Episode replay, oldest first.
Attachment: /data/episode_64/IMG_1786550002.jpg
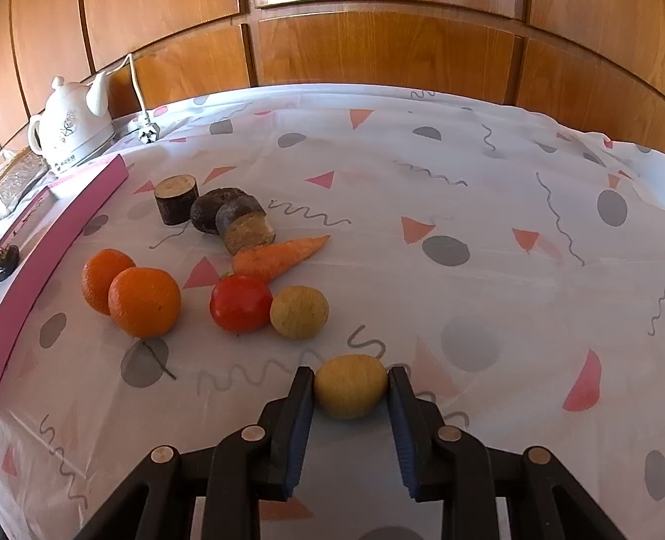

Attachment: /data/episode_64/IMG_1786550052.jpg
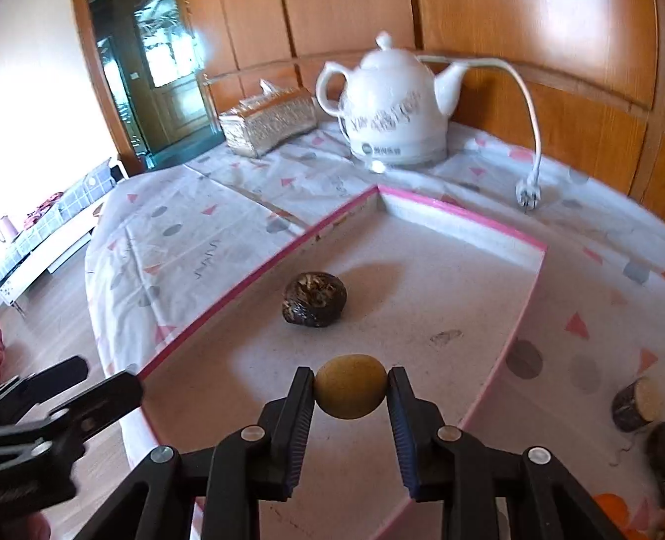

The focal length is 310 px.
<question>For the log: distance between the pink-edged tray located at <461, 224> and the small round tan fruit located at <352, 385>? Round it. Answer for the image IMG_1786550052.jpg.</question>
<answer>21 centimetres</answer>
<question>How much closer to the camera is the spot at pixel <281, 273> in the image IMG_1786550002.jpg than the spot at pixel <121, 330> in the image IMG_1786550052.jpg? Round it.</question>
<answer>10 centimetres</answer>
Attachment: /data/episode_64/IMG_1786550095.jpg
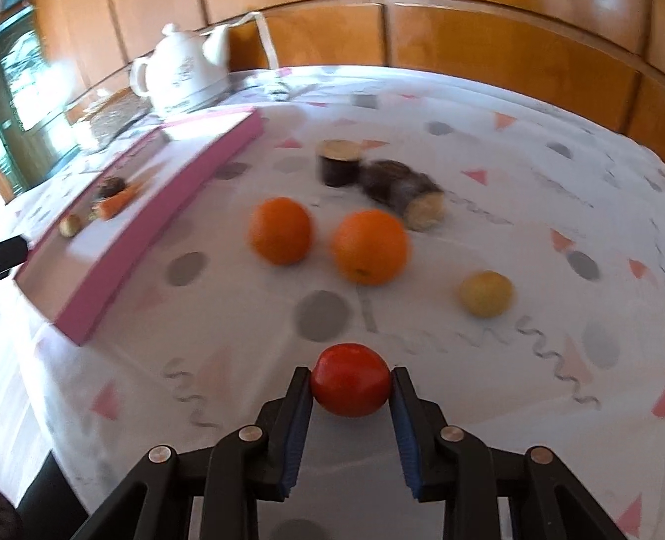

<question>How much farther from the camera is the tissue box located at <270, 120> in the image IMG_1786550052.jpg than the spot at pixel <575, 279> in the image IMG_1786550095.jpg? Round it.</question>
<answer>37 centimetres</answer>
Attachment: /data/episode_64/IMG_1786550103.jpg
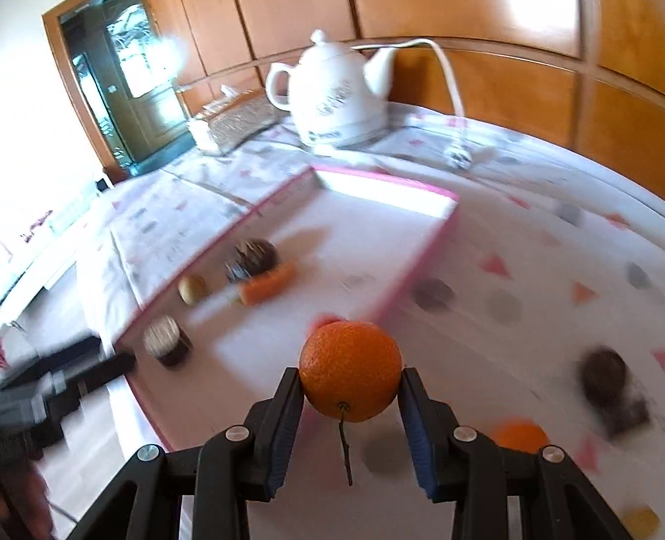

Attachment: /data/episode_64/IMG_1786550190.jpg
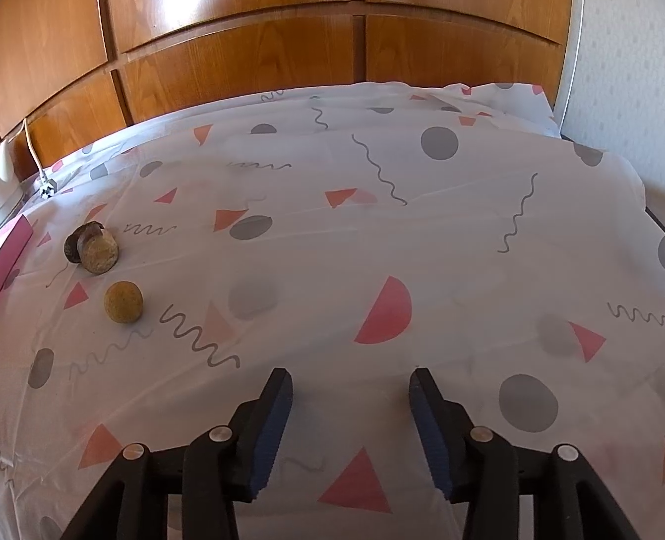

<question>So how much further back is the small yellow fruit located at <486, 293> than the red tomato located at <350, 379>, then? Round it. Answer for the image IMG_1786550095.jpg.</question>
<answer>3 centimetres</answer>
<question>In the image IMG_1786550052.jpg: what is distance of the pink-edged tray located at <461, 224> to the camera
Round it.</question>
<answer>26 centimetres</answer>
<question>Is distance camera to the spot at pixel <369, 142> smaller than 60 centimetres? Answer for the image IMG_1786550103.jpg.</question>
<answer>yes</answer>
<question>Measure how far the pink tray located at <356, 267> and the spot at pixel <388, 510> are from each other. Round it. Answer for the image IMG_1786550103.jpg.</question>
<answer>18 centimetres</answer>
